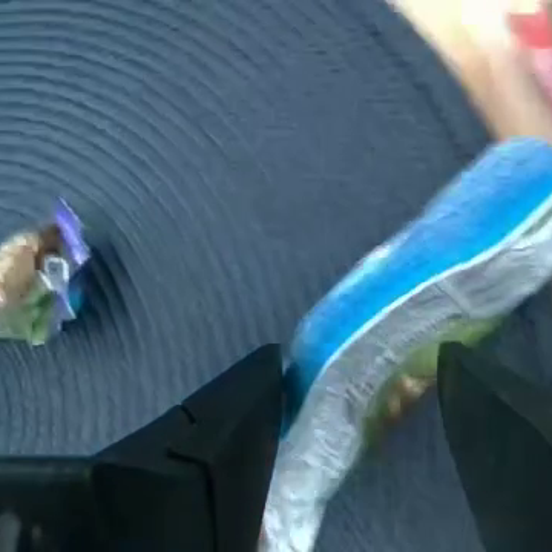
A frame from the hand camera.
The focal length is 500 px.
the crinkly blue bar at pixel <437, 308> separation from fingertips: 2 centimeters
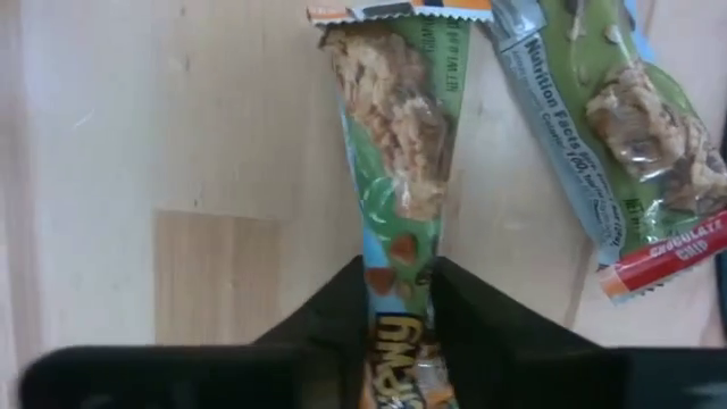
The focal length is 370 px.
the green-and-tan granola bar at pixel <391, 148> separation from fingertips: 4 centimeters
